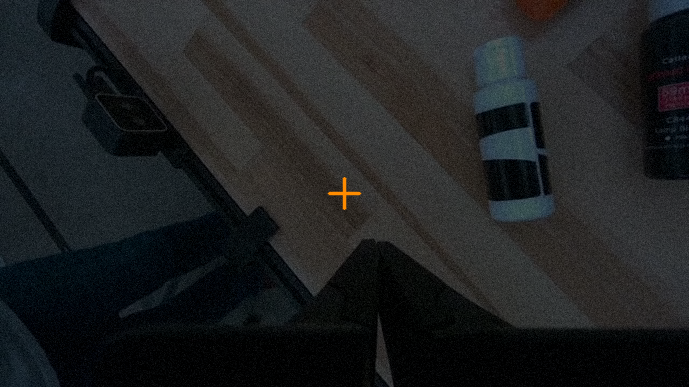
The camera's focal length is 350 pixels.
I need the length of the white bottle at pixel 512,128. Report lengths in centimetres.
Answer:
9.8 centimetres
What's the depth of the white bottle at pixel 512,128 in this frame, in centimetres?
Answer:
18.3 centimetres
